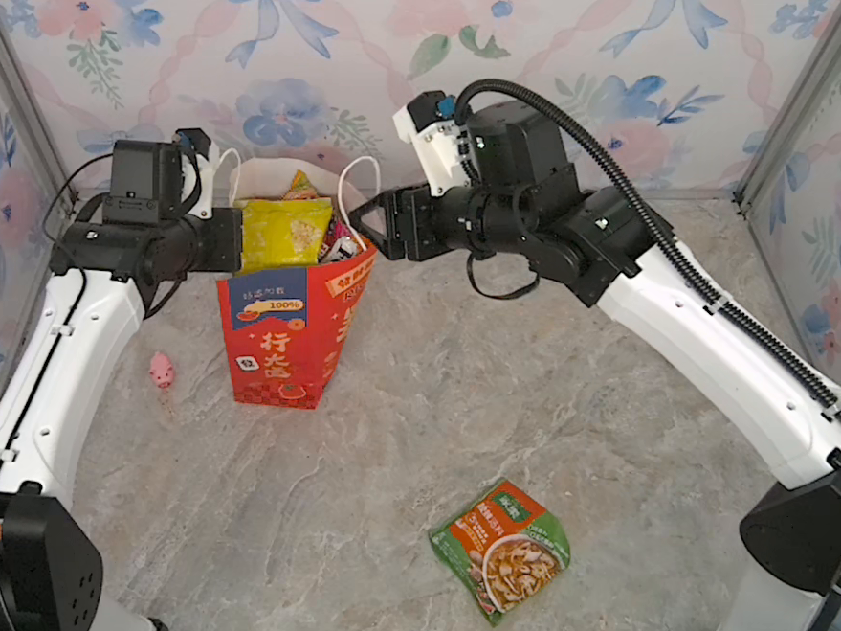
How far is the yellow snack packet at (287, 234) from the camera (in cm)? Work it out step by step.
True size ≈ 8.8 cm
Opposite edges: (287, 198), (287, 269)
Size in the image = 269 - 198 = 71 px
Focal length ≈ 710 px
Depth = focal length × true size / size in the image = 710 × 8.8 / 71 = 88.0 cm
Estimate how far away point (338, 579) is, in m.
0.836
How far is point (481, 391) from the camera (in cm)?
99.7
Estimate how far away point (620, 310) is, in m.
0.526
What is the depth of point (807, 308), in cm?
111.4
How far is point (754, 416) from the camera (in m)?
0.479
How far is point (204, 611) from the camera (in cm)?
81.2
